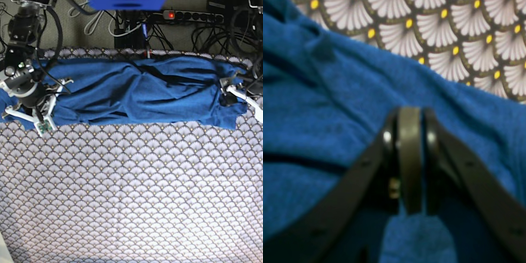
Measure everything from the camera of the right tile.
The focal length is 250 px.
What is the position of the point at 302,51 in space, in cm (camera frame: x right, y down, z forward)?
(-5.1, -4.5, 15.0)

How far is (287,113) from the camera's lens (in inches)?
6.03

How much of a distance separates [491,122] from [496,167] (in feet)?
0.116

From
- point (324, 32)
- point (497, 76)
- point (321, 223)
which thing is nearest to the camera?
point (321, 223)

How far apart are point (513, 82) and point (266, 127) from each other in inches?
6.75

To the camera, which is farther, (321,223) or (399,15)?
(399,15)

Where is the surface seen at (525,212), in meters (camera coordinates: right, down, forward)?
(0.033, 0.021, 0.061)

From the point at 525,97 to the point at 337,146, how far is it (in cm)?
14.7

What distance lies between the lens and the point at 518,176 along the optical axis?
7.07 inches

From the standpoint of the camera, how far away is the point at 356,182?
0.077 m

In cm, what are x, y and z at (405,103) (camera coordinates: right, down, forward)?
(0.8, -1.9, 17.0)

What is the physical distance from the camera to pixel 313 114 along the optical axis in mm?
155

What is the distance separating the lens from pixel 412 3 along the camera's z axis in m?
0.179

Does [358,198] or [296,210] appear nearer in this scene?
[358,198]

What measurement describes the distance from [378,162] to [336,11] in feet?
0.409

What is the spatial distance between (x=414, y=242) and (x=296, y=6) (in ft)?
0.549

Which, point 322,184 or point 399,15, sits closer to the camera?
point 322,184

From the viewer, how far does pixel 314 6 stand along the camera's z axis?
6.61 inches

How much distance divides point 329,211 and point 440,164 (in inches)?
1.57

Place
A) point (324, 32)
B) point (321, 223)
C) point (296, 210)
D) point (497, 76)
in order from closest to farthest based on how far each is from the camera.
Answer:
point (321, 223), point (296, 210), point (324, 32), point (497, 76)

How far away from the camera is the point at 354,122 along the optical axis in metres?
0.160

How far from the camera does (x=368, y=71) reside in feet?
0.552

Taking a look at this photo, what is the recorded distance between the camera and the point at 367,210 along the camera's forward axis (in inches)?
2.96
